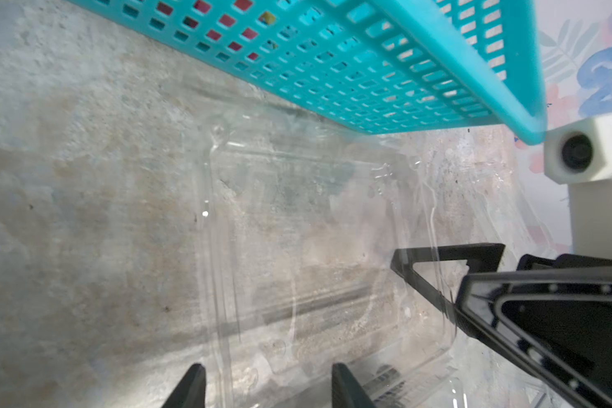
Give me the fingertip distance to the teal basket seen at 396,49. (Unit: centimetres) Estimated at 12.5 centimetres.
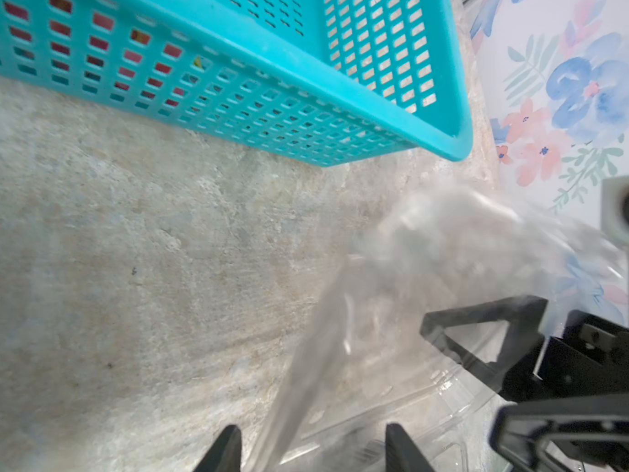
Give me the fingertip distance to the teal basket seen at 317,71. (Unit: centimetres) Estimated at 11.6 centimetres.
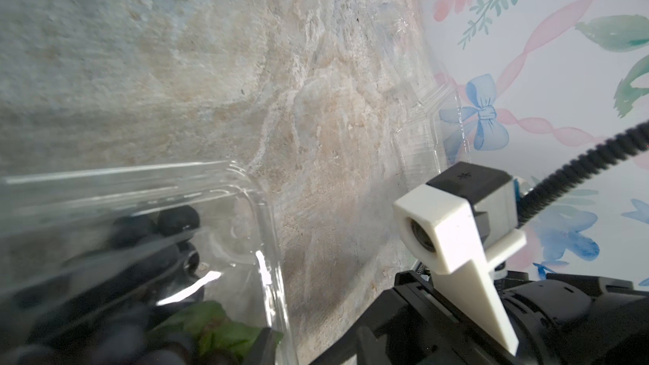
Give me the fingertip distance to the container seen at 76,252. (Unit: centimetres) Estimated at 10.8 centimetres.
